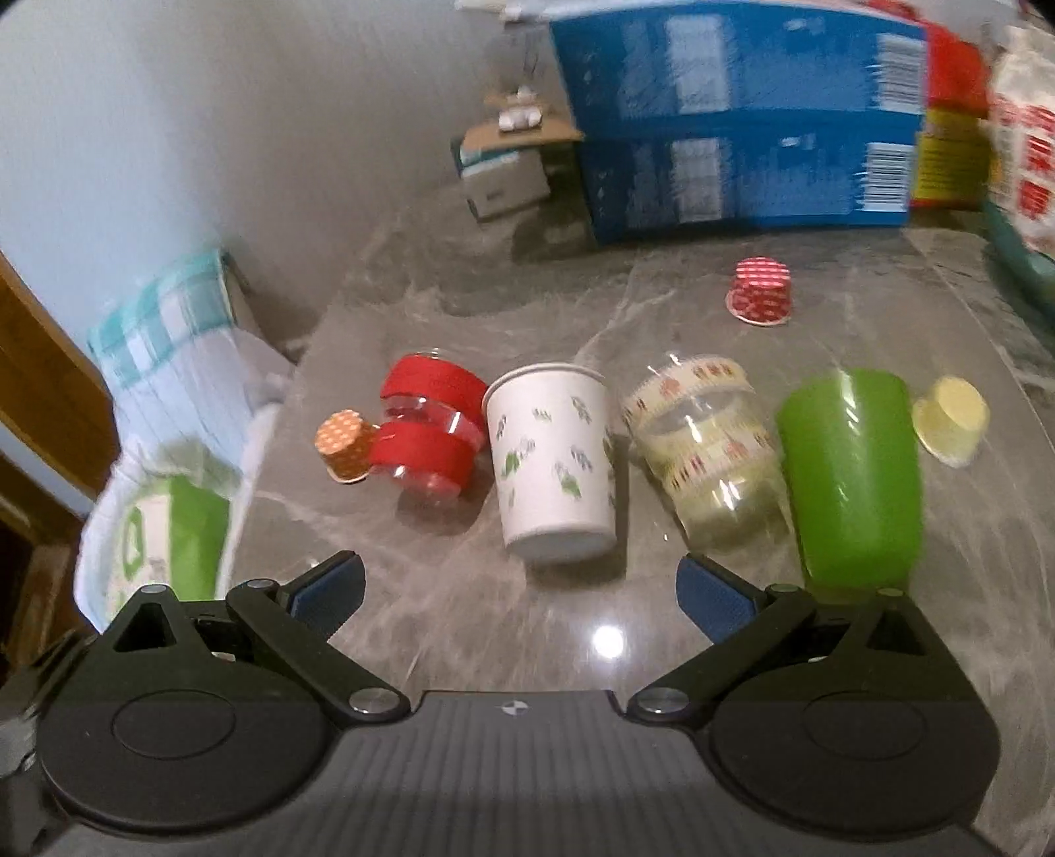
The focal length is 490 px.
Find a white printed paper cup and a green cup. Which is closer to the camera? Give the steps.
White printed paper cup: pixel (547, 412), depth ≈ 22.6 cm
Green cup: pixel (851, 465), depth ≈ 17.0 cm
Depths: 17.0 < 22.6
Answer: green cup
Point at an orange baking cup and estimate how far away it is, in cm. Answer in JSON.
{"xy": [346, 436], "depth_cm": 31.0}
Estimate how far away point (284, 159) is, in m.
0.550
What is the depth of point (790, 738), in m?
0.044
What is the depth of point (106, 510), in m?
0.757
